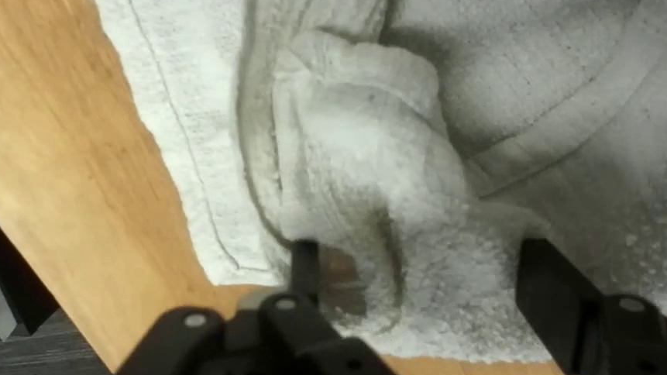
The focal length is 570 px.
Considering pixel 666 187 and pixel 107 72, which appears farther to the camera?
pixel 107 72

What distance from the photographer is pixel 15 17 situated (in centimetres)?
22.2

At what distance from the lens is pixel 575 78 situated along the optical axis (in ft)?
0.536

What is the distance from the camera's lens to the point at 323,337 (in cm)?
10.8

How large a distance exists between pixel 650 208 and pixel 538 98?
0.140 ft

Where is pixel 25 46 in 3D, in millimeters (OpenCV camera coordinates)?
(-125, -58, 228)

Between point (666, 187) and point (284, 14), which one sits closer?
point (666, 187)

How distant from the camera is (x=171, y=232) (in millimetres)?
250

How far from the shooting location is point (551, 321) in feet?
0.477

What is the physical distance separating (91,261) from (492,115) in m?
0.204

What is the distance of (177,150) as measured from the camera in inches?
8.75

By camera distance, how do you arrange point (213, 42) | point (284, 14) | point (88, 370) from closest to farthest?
point (284, 14) → point (213, 42) → point (88, 370)

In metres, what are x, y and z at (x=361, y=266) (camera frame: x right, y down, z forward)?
(0.008, 0.022, 0.158)

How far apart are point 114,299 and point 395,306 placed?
0.581ft

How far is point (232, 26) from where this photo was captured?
189mm

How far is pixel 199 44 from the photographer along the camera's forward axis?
199mm

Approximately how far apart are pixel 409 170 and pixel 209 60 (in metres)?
0.090

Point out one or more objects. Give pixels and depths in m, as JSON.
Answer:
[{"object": "towel", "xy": [362, 118], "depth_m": 0.154}]
